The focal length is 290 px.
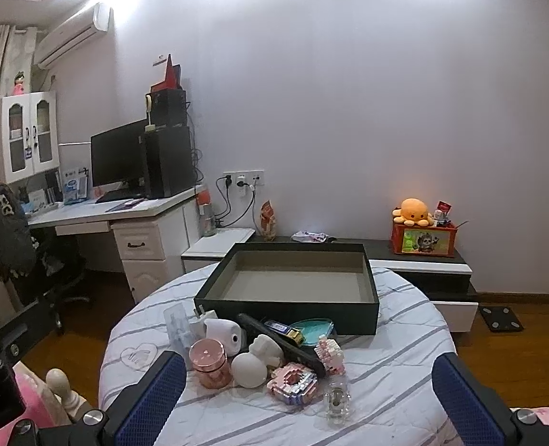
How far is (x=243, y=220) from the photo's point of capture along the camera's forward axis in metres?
1.787

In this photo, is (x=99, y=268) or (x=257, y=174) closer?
(x=257, y=174)

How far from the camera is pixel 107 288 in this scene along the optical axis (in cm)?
208.2

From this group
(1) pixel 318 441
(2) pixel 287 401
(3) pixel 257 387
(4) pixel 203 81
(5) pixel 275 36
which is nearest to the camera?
(1) pixel 318 441

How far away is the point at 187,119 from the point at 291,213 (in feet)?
2.788

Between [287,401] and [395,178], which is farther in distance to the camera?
[395,178]

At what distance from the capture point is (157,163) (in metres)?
1.440

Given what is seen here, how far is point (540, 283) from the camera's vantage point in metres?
1.395

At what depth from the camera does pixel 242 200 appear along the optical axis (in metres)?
1.749

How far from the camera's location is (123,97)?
174.6 centimetres

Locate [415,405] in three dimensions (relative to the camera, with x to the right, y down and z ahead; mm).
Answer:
(158, 203, 258)

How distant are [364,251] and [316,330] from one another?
0.851 feet

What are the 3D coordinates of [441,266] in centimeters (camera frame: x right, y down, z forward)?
(79.7, 19.0, 124.1)

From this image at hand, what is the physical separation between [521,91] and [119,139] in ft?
8.056

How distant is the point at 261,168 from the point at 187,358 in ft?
4.625

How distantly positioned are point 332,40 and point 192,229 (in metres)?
1.313

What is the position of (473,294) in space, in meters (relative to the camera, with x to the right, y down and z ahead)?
(0.971, 0.317, 1.171)

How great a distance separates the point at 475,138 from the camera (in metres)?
1.330

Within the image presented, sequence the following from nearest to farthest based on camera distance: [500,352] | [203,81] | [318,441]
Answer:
[318,441]
[500,352]
[203,81]

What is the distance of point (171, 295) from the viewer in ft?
1.809

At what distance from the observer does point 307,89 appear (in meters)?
1.493

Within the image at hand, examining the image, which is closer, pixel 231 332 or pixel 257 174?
pixel 231 332

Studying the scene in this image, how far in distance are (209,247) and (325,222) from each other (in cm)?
66.7
